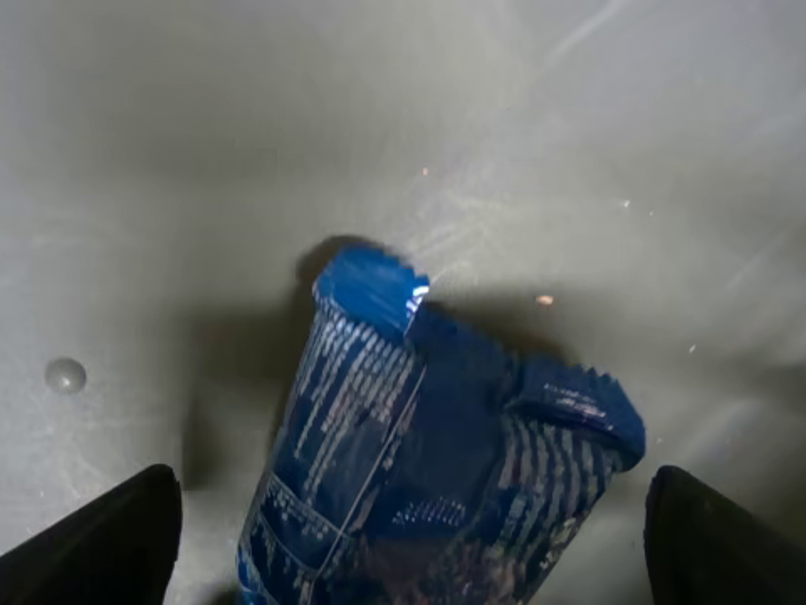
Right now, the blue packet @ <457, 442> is 1.9cm from the gripper tips.
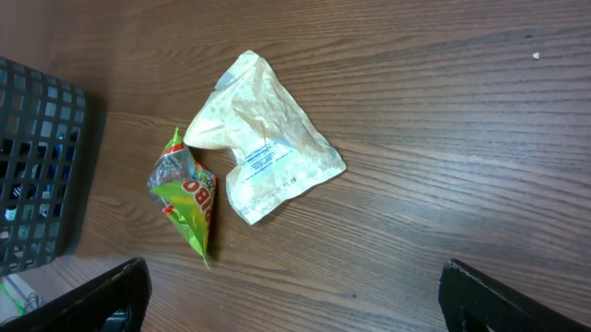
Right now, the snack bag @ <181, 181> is 33.8cm from the gripper tips.
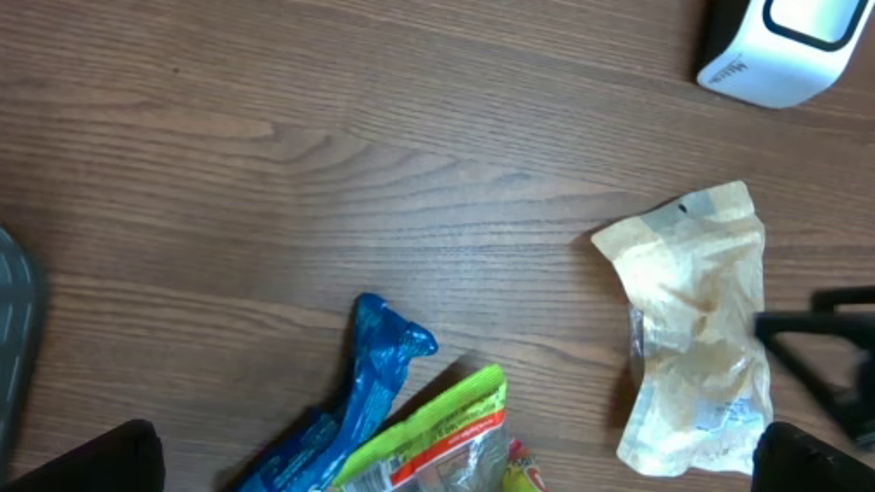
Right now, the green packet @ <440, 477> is 27.1cm from the gripper tips.
